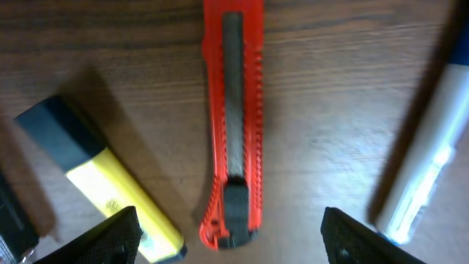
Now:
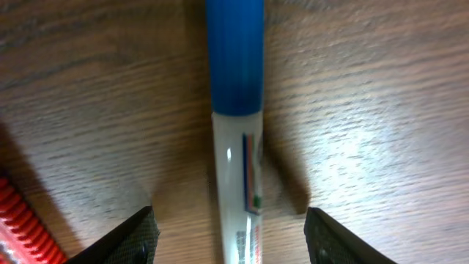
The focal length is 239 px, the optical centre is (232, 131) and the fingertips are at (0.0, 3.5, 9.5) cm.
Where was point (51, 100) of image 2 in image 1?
[324, 43]
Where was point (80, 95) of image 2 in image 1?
[347, 42]
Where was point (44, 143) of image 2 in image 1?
[299, 75]
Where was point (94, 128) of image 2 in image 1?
[343, 70]
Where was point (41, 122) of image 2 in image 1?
[307, 58]
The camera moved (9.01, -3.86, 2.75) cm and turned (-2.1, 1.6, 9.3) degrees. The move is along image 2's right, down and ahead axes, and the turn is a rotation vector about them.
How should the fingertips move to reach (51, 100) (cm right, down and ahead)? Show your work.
Same point in image 1: (324, 43)
Lens distortion: small
With the camera's turn undone = (324, 43) rotated by (2.1, -1.6, -9.3) degrees = (302, 20)
Parallax in x = 302 − 51 = 251 px
Pixels from centre = 302 − 232 = 70 px
Depth = (focal length × move right − pixels from centre × move ahead) / parallax = (239 × 9.01 − 70 × 2.75) / 251 = (2153.39 − 192.5) / 251 = 1960.89 / 251 = 7.8 cm
Right of the camera = (x − centre x) × depth / focal length = (51 − 232) × 7.8 / 239 = -5.9 cm
Down from the camera = (y − centre y) × depth / focal length = (100 − 131) × 7.8 / 239 = -1.0 cm
From the fingertips = (right, down, depth) − fingertips = (-5.9, -1.0, 7.8) − (0.0, 3.5, 9.5) = (-5.9, -4.5, -1.7) cm
If I closed now, would that point be between the fingertips? no
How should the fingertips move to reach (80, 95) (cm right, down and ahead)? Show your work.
Same point in image 1: (347, 42)
Lens distortion: small
With the camera's turn undone = (347, 42) rotated by (2.1, -1.6, -9.3) degrees = (324, 16)
Parallax in x = 324 − 80 = 244 px
Pixels from centre = 324 − 232 = 92 px
Depth = (focal length × move right − pixels from centre × move ahead) / parallax = (239 × 9.01 − 92 × 2.75) / 244 = (2153.39 − 253) / 244 = 1900.39 / 244 = 7.8 cm
Right of the camera = (x − centre x) × depth / focal length = (80 − 232) × 7.8 / 239 = -5.0 cm
Down from the camera = (y − centre y) × depth / focal length = (95 − 131) × 7.8 / 239 = -1.2 cm
From the fingertips = (right, down, depth) − fingertips = (-5.0, -1.2, 7.8) − (0.0, 3.5, 9.5) = (-5.0, -4.7, -1.7) cm
If I closed now, would that point be between the fingertips? no
